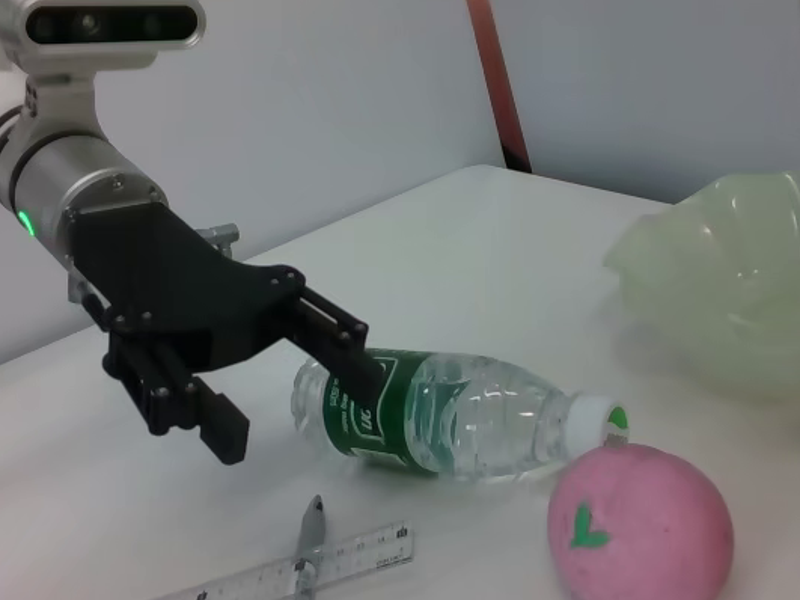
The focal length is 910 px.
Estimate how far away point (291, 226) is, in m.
0.901
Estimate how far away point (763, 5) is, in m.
0.579
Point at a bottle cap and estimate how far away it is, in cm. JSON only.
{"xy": [597, 422], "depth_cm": 39.3}
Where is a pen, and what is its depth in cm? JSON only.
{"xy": [312, 535], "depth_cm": 43.4}
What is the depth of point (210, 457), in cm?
54.7
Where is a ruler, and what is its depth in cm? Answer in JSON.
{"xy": [255, 588], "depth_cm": 42.1}
